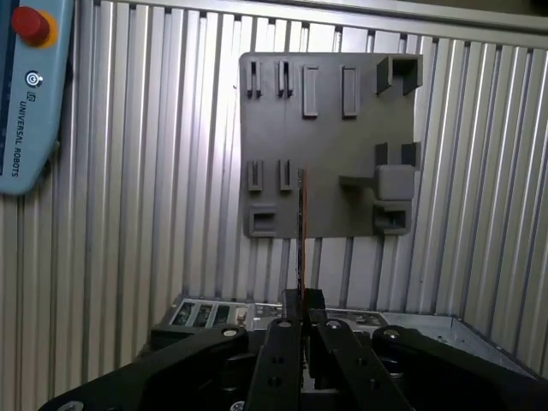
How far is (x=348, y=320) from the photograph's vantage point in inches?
15.27

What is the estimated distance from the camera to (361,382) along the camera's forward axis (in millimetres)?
80

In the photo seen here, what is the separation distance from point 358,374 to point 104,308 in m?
0.412

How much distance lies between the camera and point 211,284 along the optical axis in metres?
0.416

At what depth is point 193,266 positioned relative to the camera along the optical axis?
1.354 feet

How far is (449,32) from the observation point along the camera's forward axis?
40.3 cm

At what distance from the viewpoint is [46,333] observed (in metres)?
0.410

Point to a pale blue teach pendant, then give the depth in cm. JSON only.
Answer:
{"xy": [26, 110], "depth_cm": 34.7}

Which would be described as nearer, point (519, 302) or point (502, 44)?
point (502, 44)

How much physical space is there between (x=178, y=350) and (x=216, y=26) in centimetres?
38.6

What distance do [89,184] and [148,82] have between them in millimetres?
139

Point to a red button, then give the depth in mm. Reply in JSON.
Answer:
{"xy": [32, 24], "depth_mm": 321}

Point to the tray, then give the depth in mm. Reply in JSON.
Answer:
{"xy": [343, 145], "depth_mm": 401}

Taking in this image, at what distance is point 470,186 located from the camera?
42.0 centimetres

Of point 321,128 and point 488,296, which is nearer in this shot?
point 321,128

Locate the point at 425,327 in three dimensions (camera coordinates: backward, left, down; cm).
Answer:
(-41.8, -18.8, 14.7)

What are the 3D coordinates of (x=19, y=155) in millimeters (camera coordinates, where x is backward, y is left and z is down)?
(-352, 269, -57)

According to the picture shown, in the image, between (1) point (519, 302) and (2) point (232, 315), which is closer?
(2) point (232, 315)

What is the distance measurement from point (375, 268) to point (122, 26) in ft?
1.360

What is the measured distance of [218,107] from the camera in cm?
39.7
